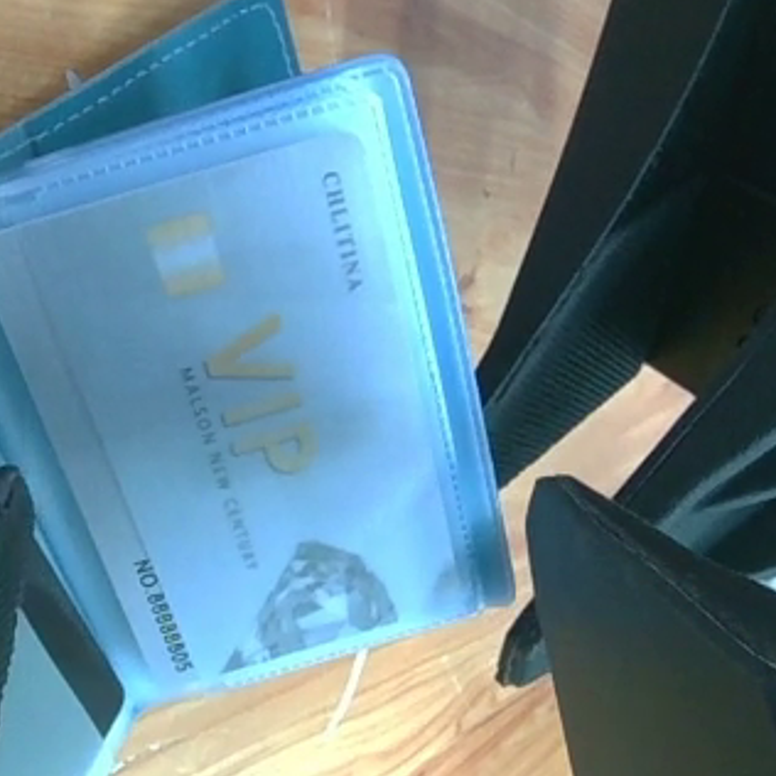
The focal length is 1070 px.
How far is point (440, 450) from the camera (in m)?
0.163
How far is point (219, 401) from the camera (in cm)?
15.2
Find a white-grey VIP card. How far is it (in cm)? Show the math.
Position in the image: (205, 305)
Endpoints: (64, 472), (428, 363)
Size in the image = sqrt((428 - 64)^2 + (472 - 363)^2) = 380 px
Physical size ≈ 5.5 cm
Depth = focal length * physical size / size in the image = 1070 * 5.5 / 380 = 15.5 cm
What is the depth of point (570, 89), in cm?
32.8
